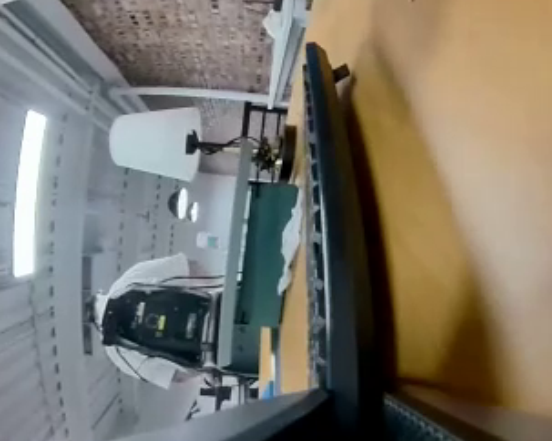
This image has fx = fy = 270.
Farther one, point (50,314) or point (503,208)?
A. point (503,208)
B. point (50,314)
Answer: B
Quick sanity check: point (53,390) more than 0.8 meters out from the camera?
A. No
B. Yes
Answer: B
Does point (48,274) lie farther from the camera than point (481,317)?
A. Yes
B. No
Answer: A
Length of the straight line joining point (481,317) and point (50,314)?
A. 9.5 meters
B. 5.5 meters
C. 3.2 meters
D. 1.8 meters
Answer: C
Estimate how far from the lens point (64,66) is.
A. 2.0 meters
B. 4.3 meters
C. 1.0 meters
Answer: A
